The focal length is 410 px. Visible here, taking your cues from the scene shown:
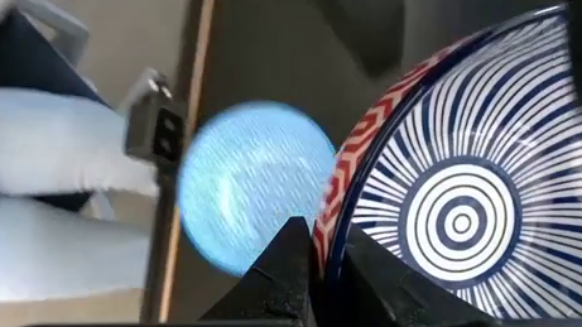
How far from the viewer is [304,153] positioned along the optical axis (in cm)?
29.5

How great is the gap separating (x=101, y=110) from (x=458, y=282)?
0.71 meters

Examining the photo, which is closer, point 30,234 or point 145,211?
point 30,234

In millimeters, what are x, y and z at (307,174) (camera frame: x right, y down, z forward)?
(12, 8, 299)

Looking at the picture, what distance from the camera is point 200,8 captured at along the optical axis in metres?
0.40

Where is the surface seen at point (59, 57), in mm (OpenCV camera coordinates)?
(-460, -211, 813)

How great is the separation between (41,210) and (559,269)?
2.523 ft

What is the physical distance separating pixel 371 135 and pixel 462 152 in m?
0.05

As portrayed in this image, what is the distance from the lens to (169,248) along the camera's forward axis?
0.35m

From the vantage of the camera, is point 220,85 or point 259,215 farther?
point 220,85

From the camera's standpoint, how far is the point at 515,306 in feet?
0.42

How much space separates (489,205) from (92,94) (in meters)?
0.82

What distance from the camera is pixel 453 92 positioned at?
117 millimetres

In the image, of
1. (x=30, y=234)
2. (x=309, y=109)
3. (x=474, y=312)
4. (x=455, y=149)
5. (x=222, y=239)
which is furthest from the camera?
(x=30, y=234)

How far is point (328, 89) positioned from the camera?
34.8cm

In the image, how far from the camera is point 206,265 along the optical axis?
343 millimetres

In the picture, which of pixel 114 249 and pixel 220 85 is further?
pixel 114 249

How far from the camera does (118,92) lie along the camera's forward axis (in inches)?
52.64

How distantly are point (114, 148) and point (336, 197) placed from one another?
0.67 meters

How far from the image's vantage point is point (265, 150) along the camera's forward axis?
317 mm

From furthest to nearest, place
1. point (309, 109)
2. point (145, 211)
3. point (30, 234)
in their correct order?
point (145, 211) → point (30, 234) → point (309, 109)

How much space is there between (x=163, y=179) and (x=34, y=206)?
464mm

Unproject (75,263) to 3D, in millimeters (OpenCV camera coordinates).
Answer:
(-367, 170, 690)
